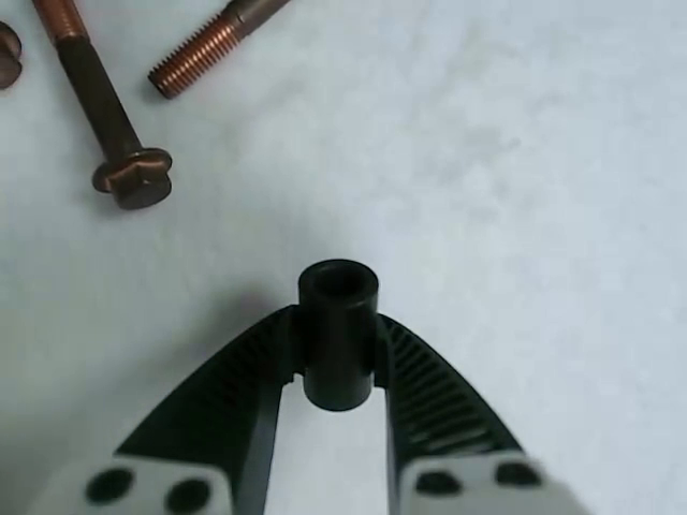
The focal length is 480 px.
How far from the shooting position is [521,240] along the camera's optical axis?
153 mm

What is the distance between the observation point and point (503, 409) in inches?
5.82

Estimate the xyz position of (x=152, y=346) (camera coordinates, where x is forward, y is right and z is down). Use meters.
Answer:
(0.137, -0.057, 0.025)

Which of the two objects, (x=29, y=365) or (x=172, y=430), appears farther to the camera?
(x=29, y=365)

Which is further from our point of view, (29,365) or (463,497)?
(29,365)

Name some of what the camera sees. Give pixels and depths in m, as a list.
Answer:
- sleeve (338,354): 0.120 m

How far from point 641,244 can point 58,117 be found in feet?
0.595

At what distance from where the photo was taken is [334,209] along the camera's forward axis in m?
0.146

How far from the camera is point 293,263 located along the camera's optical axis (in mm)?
143

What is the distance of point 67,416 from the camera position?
0.436 ft

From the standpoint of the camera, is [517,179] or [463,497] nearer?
[463,497]

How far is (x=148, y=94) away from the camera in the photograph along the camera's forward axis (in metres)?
0.142

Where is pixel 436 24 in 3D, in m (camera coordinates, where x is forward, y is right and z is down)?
(0.154, 0.026, -0.074)

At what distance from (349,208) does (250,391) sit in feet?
0.219

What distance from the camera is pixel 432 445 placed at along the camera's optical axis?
0.275 ft

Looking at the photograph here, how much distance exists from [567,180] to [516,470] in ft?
0.351

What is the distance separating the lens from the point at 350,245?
0.478 feet

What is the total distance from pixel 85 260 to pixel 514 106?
137 millimetres
